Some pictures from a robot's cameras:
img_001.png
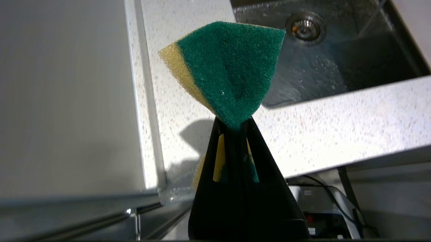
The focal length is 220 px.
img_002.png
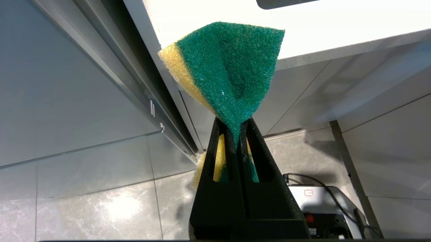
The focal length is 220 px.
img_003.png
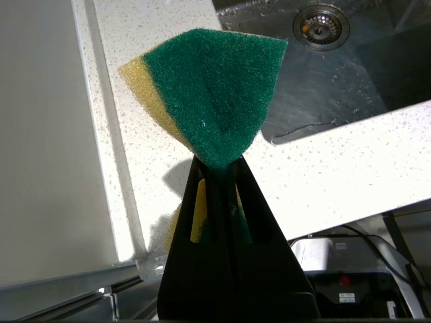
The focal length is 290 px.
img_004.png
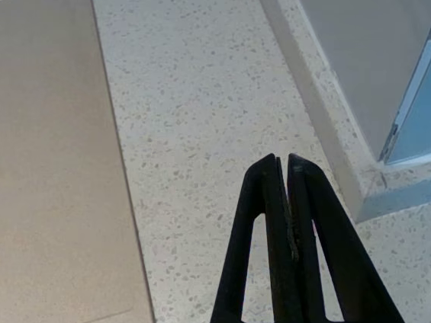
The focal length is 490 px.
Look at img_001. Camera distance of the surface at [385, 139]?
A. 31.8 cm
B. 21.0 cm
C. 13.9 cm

A

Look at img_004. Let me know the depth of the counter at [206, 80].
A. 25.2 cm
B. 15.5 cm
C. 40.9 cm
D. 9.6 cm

C

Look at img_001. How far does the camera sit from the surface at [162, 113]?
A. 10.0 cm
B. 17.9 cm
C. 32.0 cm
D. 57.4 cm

C

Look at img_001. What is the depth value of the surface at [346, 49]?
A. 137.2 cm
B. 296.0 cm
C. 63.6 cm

C

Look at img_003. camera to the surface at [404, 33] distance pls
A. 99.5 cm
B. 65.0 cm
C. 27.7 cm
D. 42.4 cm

B

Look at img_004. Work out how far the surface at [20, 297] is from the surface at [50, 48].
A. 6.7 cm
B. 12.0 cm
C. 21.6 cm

C

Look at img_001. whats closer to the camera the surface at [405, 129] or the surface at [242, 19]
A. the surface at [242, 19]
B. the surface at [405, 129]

B

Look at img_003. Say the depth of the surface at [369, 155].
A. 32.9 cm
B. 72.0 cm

A

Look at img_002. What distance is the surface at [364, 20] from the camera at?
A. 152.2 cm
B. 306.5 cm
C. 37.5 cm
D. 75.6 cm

C

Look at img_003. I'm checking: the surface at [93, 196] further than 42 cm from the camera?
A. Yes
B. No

B

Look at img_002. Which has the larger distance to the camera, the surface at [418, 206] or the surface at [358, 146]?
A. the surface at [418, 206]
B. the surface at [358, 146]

B

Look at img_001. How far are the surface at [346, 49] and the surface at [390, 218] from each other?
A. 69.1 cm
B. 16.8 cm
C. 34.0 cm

A

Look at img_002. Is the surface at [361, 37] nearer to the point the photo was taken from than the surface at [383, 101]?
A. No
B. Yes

B

